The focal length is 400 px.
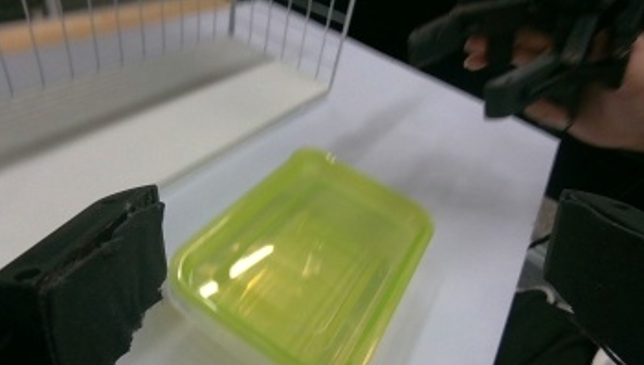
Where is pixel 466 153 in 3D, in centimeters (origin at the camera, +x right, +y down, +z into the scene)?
(16.0, -3.2, 44.3)

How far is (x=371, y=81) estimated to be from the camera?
0.52 meters

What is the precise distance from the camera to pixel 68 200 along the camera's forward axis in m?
0.26

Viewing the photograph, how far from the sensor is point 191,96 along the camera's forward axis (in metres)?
0.38

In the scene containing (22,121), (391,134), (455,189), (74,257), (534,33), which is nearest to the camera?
(74,257)

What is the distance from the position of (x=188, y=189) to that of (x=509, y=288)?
260mm

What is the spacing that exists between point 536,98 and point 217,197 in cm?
22.5

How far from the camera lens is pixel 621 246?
72 mm

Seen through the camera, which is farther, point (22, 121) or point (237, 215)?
point (22, 121)

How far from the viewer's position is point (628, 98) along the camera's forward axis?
277mm

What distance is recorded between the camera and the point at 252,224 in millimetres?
289

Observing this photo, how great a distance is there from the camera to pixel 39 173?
0.27 meters

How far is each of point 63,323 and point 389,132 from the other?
0.40 meters

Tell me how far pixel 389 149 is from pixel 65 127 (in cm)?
29.0

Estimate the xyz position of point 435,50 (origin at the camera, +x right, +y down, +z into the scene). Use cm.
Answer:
(7.7, -8.9, 27.1)

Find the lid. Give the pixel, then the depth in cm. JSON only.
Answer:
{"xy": [299, 266], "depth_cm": 27.7}

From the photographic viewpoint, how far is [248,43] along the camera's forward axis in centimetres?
49.4

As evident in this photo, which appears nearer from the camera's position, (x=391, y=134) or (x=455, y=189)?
(x=455, y=189)
